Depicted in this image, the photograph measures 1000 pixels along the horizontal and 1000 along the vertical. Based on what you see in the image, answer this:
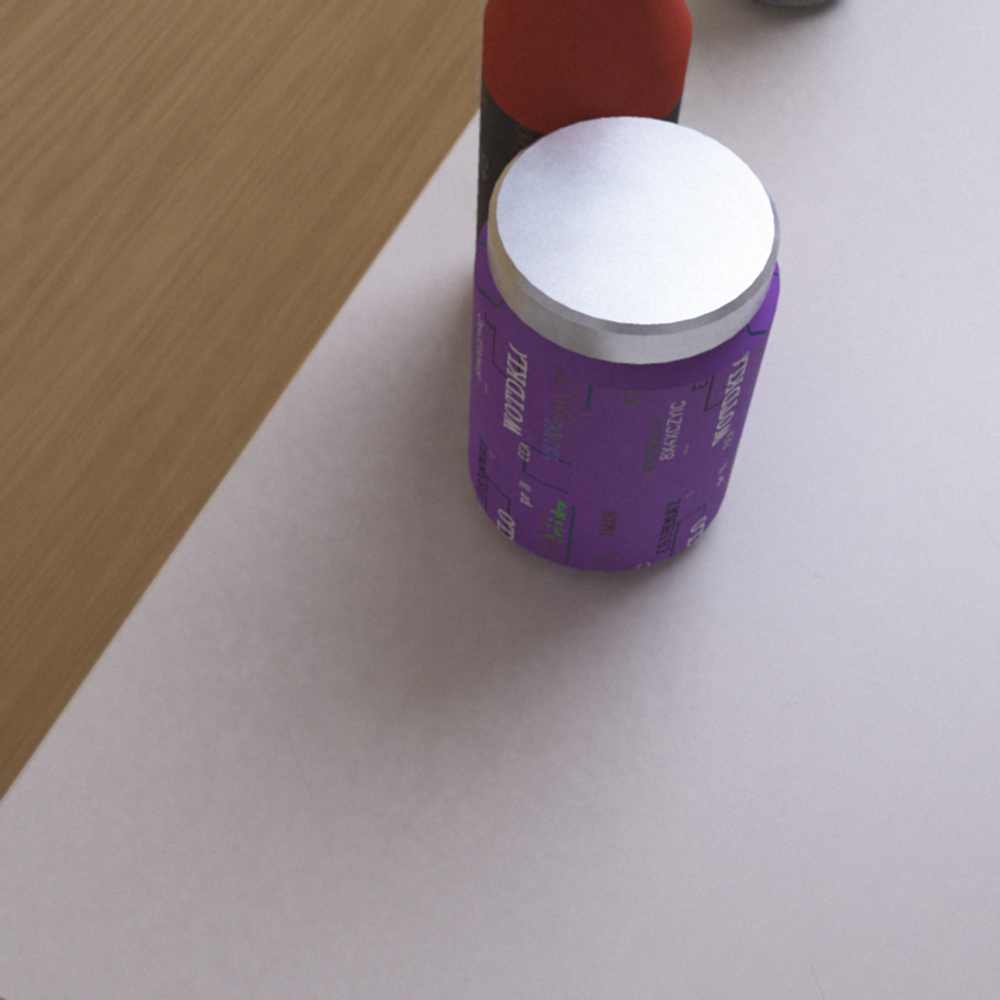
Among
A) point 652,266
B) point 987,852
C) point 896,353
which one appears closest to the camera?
point 652,266

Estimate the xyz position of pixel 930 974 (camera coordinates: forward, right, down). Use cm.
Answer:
(42.4, 11.2, 12.3)

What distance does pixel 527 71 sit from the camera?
43.4 centimetres

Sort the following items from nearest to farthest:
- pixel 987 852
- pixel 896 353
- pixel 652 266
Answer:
1. pixel 652 266
2. pixel 987 852
3. pixel 896 353

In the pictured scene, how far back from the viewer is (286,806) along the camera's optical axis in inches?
17.46

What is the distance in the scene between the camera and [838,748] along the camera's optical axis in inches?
18.05

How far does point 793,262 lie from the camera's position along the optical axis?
21.91 inches

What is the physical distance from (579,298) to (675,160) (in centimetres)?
5.4

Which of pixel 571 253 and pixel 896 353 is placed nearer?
pixel 571 253

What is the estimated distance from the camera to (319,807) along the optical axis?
1.455 feet

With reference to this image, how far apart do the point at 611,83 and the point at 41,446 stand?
2.117ft

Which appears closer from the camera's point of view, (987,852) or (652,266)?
(652,266)

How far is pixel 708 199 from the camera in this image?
1.362 ft

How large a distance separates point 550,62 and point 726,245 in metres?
0.071

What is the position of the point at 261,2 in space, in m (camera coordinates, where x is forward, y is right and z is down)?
(1.035, -0.151, -0.315)

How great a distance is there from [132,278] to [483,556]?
595 millimetres

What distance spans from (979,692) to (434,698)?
0.514 feet

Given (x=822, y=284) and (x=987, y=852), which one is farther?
(x=822, y=284)

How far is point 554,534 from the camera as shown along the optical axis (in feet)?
1.538

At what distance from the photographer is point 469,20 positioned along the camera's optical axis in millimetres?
1403

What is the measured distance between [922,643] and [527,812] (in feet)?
0.420

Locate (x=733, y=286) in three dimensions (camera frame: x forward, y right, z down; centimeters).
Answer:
(40.0, 5.7, -5.2)

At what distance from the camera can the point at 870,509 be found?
50.3 cm
